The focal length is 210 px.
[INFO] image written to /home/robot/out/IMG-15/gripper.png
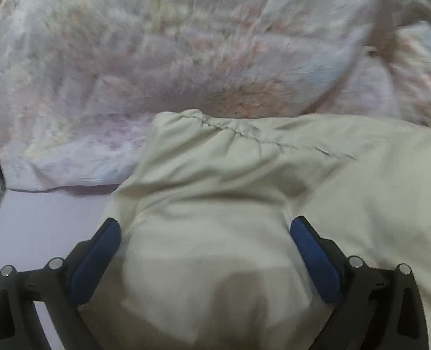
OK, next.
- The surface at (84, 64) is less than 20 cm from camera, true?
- Yep.
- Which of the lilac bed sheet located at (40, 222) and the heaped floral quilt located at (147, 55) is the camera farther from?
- The lilac bed sheet is further away.
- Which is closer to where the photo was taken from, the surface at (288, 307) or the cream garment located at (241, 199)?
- That's the surface at (288, 307).
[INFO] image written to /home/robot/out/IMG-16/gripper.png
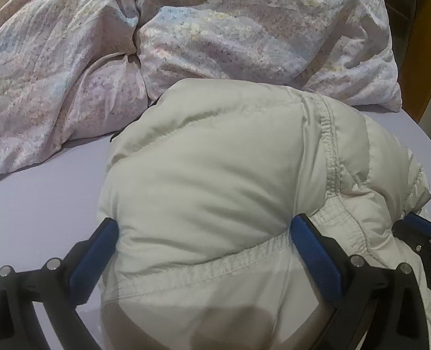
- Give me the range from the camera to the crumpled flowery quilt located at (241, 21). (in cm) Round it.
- It's about 23 cm away.
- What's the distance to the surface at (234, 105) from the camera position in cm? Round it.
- It's roughly 11 cm from the lens.
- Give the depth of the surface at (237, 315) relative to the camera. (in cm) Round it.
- The camera is 8 cm from the surface at (237, 315).
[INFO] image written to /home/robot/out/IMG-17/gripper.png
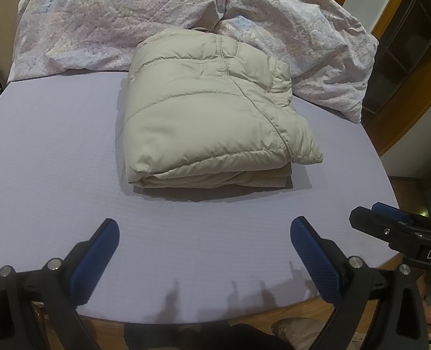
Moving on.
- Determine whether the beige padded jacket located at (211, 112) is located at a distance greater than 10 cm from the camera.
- Yep.
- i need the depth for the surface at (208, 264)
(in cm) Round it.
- Estimated at 27 cm.
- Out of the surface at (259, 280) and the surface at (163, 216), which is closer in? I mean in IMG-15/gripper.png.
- The surface at (259, 280) is nearer.
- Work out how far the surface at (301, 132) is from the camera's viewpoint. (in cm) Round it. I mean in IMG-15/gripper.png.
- Somewhere near 12 cm.
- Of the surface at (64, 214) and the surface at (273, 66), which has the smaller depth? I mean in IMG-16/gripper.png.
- It looks like the surface at (64, 214) is nearer.
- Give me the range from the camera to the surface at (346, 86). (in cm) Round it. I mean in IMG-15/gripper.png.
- 11 cm or so.
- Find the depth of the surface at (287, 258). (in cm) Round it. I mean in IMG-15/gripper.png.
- About 10 cm.
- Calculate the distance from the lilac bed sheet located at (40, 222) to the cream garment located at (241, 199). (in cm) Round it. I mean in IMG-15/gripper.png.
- approx 20 cm
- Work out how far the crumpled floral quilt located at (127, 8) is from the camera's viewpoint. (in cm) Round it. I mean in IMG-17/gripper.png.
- It's about 32 cm away.
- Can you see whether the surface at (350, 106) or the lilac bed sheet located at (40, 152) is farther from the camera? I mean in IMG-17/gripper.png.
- I'd go with the surface at (350, 106).
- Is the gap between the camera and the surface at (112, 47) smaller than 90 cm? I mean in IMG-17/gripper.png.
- Yep.
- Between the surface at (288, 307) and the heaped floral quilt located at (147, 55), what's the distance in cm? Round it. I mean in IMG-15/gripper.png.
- About 16 cm.
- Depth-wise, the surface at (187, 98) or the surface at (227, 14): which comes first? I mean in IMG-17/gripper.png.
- The surface at (187, 98) is nearer the lens.
